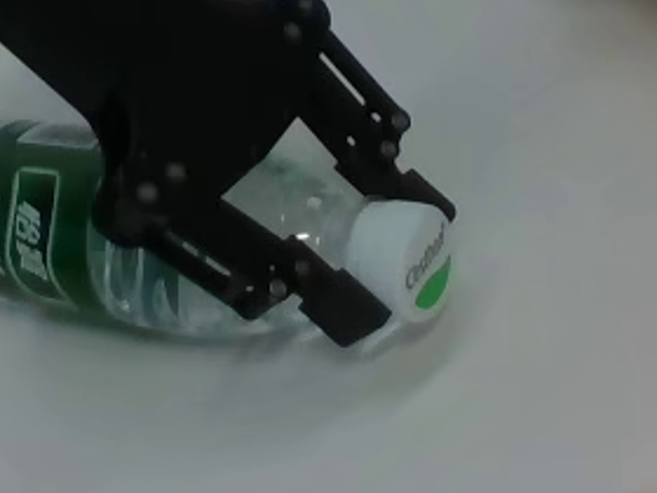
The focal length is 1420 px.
nearest pick (pixel [294, 238], pixel [242, 334]): pixel [294, 238]
the white cap located at [409, 259] depth from viewpoint (centimeters): 38
pixel [444, 210] camera distance (centimeters): 40
pixel [177, 289] depth value (centimeters): 40
nearer of pixel [559, 386] and pixel [428, 127]: pixel [559, 386]
